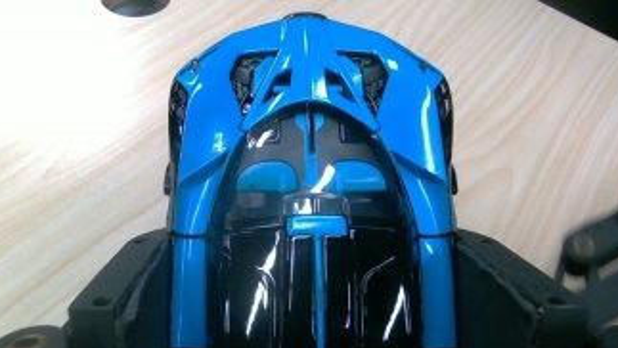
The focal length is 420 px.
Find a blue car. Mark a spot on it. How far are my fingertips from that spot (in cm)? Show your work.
Where the fingertips would meet: pixel (305, 253), depth ≈ 11.2 cm
Blue car: pixel (310, 182), depth ≈ 8.5 cm
Forward = object depth - fingertip depth = 8.5 - 11.2 = -2.7 cm
Right of the fingertips ≈ -0.2 cm
Down from the fingertips ≈ -1.6 cm
Total distance = √(forward² + right² + down²) = √((-2.7)² + (-0.2)² + (-1.6)²) = 3.1 cm
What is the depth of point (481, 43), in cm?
31.9
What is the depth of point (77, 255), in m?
0.199
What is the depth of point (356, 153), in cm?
8.7
